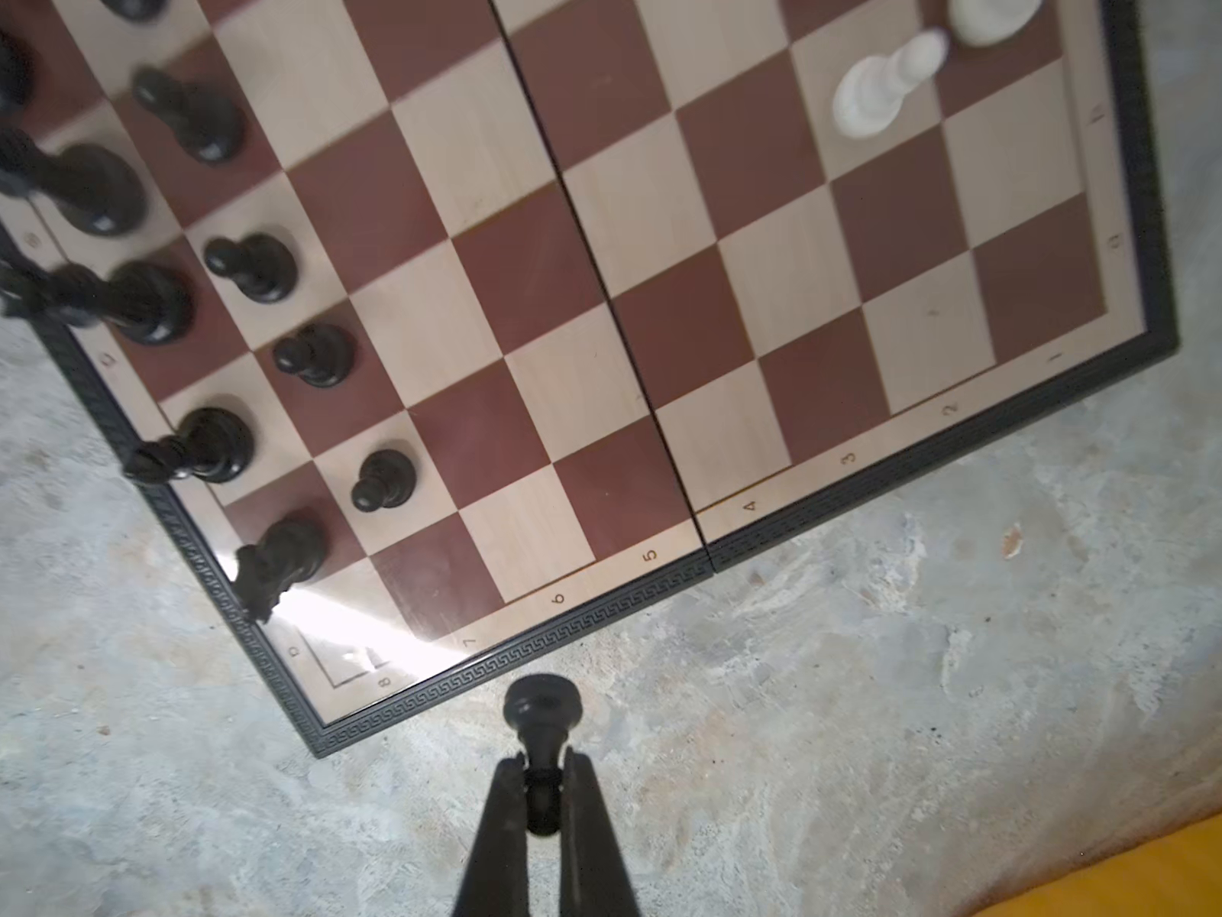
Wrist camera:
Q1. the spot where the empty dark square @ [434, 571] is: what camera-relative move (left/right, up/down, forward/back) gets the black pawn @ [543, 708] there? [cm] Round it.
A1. 3 cm to the left, then 2 cm up, then 6 cm forward.

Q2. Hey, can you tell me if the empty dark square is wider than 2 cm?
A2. Yes.

